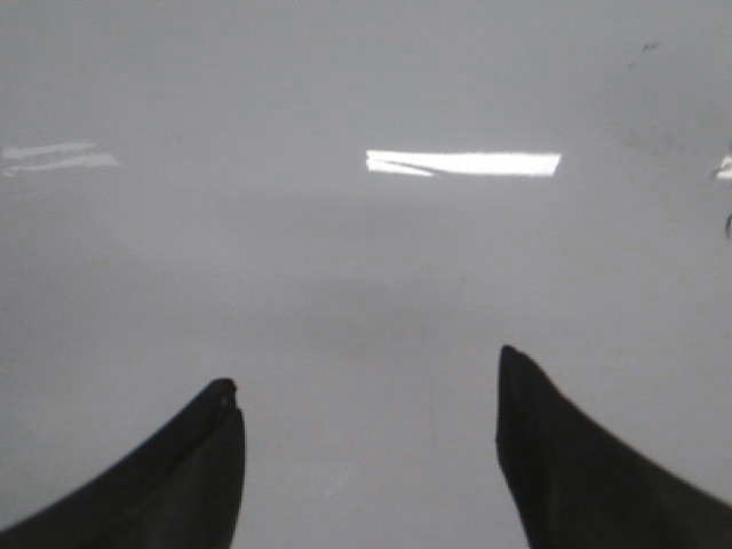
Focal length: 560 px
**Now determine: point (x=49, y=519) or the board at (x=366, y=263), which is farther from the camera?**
the board at (x=366, y=263)

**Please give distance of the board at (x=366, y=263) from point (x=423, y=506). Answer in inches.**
~6.7 in

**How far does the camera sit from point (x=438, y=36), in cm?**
~34.4 cm

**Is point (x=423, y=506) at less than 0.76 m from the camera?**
yes

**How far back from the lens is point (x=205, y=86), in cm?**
~36.0 cm

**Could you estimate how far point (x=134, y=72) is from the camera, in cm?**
~36.2 cm

